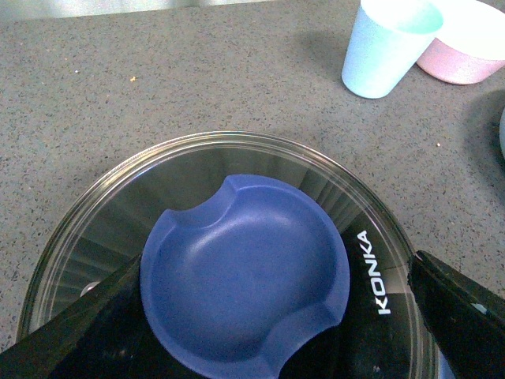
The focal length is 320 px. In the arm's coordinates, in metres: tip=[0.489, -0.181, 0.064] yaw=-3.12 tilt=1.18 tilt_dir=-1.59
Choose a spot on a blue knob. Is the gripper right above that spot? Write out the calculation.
Blue knob: at (245, 276)
Going straight down, the gripper lands at: (279, 260)
Error right in the picture ≈ -0.011 m
Error up in the picture ≈ -0.006 m
Picture right, in the arm's axes = (cos(yaw), sin(yaw)) = (cos(-3.12), sin(-3.12)) = (-1.000, -0.022)
Picture up, in the arm's axes = (-sin(yaw), cos(yaw)) = (0.022, -1.000)
Move = error right × picture right + error up × picture up = -0.011 × (-1.000, -0.022) + (-0.006) × (0.022, -1.000) = (0.011, 0.006) m
Goal = tip + move = (0.489, -0.181) + (0.011, 0.006) = (0.500, -0.175) m
Length of the move = √(0.011² + 0.006²) = 0.013 m
Lined up (within 0.02 m)? 0.013 < 0.02, so yes
